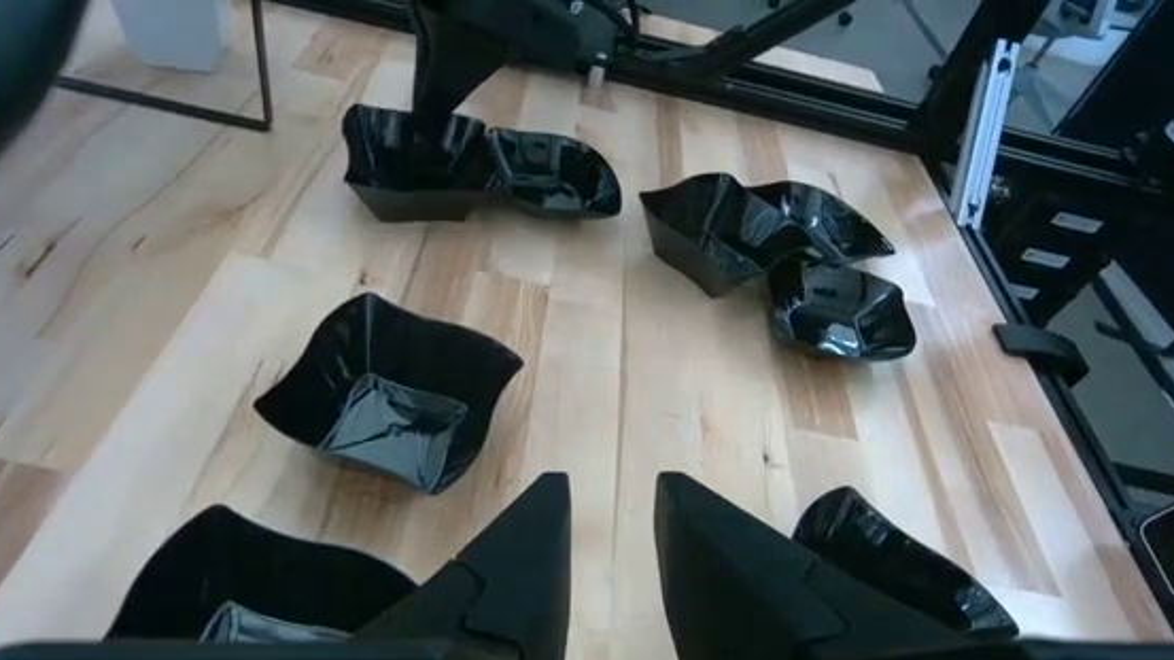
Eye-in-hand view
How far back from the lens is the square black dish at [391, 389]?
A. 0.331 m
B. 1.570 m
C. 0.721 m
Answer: A.
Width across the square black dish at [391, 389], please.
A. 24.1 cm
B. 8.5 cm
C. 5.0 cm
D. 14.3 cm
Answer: B.
